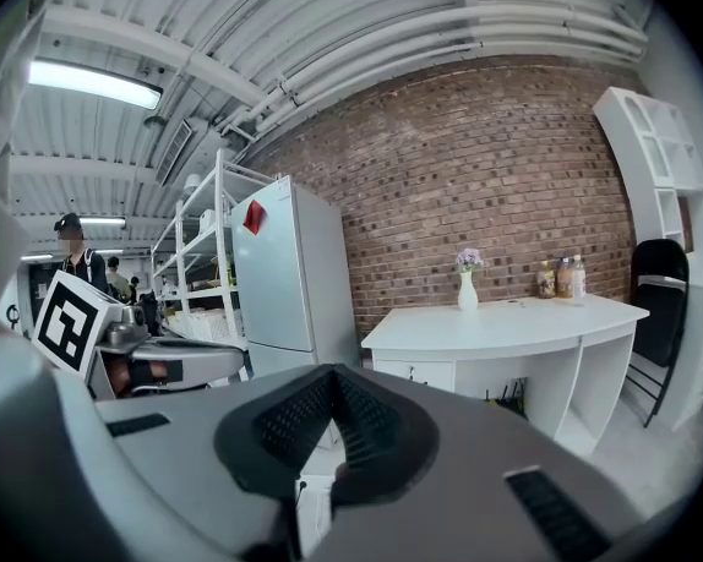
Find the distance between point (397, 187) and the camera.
3.9ft, roughly.
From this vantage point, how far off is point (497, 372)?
Roughly 2.9ft.
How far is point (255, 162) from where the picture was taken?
Depth: 5.9ft.
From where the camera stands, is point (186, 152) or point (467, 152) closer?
Pretty sure it's point (467, 152).
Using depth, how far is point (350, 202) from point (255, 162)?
4.7ft
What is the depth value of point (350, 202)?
Roughly 4.4ft.
